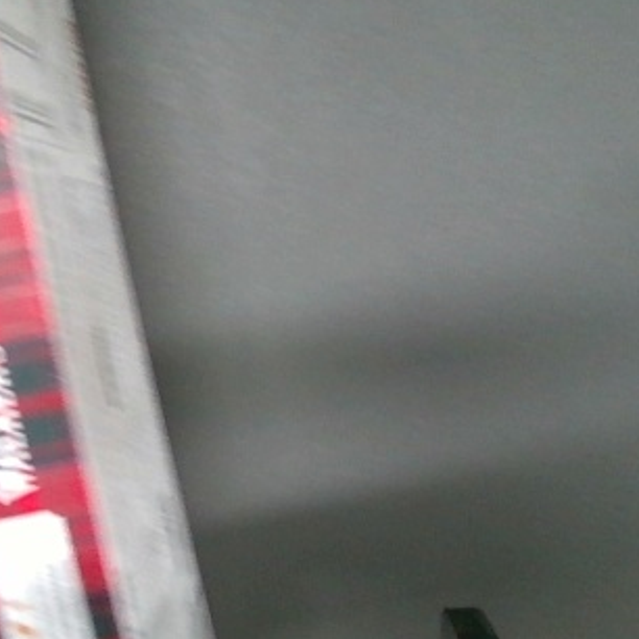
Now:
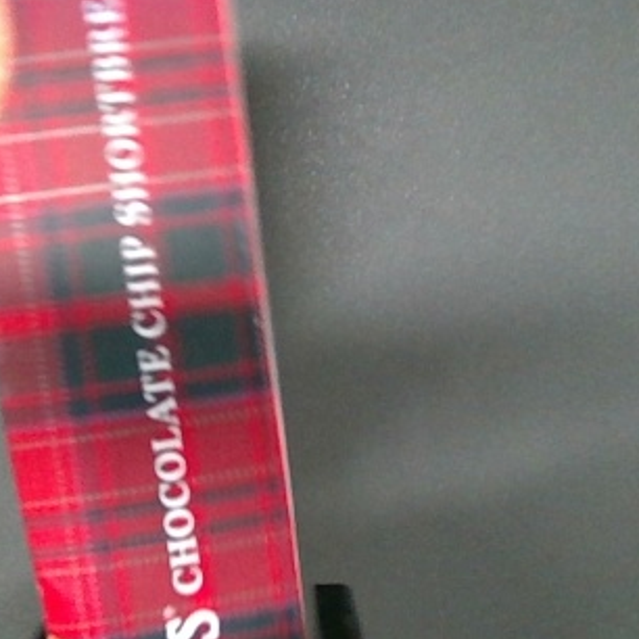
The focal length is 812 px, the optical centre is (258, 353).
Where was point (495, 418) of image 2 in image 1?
[329, 268]
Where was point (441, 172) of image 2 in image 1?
[291, 71]
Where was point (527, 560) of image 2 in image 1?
[351, 382]
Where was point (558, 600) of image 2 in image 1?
[374, 415]
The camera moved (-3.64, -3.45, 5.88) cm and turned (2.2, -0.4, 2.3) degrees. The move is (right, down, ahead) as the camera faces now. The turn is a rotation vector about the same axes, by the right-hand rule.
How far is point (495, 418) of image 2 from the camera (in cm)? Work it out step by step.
Match in image 1: (329, 268)
Lens distortion: small
Without the rotation = (329, 268) rotated by (-2.2, 0.4, -2.3) degrees = (332, 296)
Disparity in x = 332 - 495 = -163 px
Pixels from centre = 332 - 258 = 74 px
Depth = (focal length * move right - pixels from centre * move ahead) / disparity = (812 * (-3.64) - 74 * 5.88) / (-163) = (-2955.68 - 435.12) / (-163) = -3390.8 / (-163) = 20.8 cm
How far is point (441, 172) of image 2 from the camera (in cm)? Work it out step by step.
Match in image 1: (291, 71)
Lens distortion: small
Without the rotation = (291, 71) rotated by (-2.2, 0.4, -2.3) degrees = (286, 104)
Disparity in x = 286 - 441 = -155 px
Pixels from centre = 286 - 258 = 28 px
Depth = (focal length * move right - pixels from centre * move ahead) / disparity = (812 * (-3.64) - 28 * 5.88) / (-155) = (-2955.68 - 164.64) / (-155) = -3120.32 / (-155) = 20.1 cm
